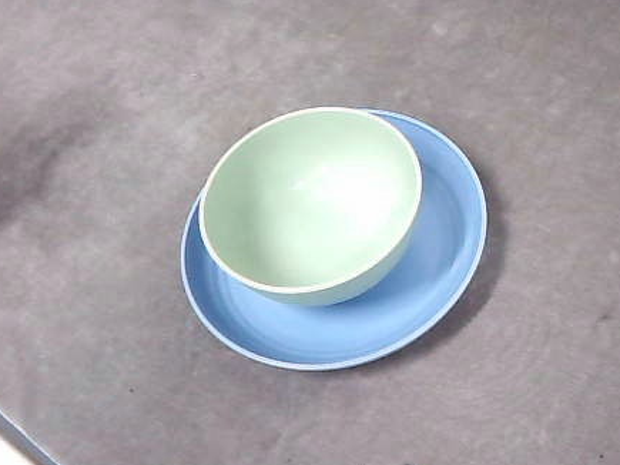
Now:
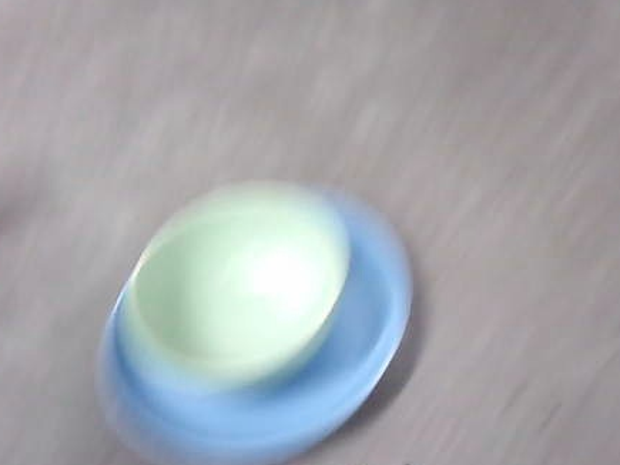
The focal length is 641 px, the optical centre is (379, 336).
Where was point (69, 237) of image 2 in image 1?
[139, 152]
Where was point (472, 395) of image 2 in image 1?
[552, 316]
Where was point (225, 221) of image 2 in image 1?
[301, 133]
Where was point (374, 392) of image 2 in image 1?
[450, 311]
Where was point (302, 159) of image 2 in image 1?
[374, 72]
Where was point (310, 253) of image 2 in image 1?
[386, 167]
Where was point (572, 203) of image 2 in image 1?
out of view
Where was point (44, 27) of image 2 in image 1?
out of view
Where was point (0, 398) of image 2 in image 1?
[81, 309]
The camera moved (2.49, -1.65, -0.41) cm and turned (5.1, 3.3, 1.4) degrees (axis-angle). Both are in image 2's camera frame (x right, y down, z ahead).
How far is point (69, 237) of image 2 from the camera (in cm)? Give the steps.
Match in image 1: (139, 152)
Lens distortion: small
With the camera's turn undone = (139, 152) rotated by (-5.1, -3.3, -1.4) degrees = (98, 215)
Parallax in x = 98 - 69 = 29 px
Pixels from centre = 98 - 379 = -281 px
Depth = (focal length × move right - pixels from centre × move ahead) / parallax = (641 × 2.49 - (-281) × (-0.41)) / 29 = (1596.09 - 115.21) / 29 = 1480.88 / 29 = 51.1 cm
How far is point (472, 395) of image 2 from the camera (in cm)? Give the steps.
Match in image 1: (552, 316)
Lens distortion: small
With the camera's turn undone = (552, 316) rotated by (-5.1, -3.3, -1.4) degrees = (513, 369)
Parallax in x = 513 - 472 = 41 px
Pixels from centre = 513 - 379 = 134 px
Depth = (focal length × move right - pixels from centre × move ahead) / parallax = (641 × 2.49 - 134 × (-0.41)) / 41 = (1596.09 - (-54.94)) / 41 = 1651.03 / 41 = 40.3 cm
